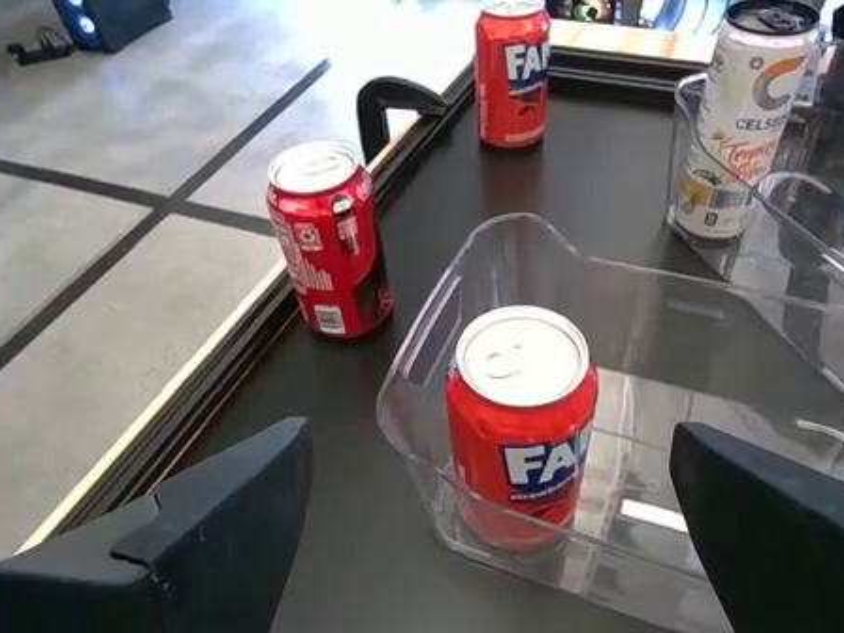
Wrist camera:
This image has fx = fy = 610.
What's the minimum gripper opening that fits around the red can @ <323, 191>? Use a full sentence.
To fit around the red can @ <323, 191>, the fingers should spread 60mm.

How far is the red can @ <323, 191> from me, looking through this camera? Use a full sentence.
The z-distance from the camera to the red can @ <323, 191> is 352mm.

How long does the red can @ <323, 191> measure from end to end? Use a full sentence.
The overall length of the red can @ <323, 191> works out to 127mm.

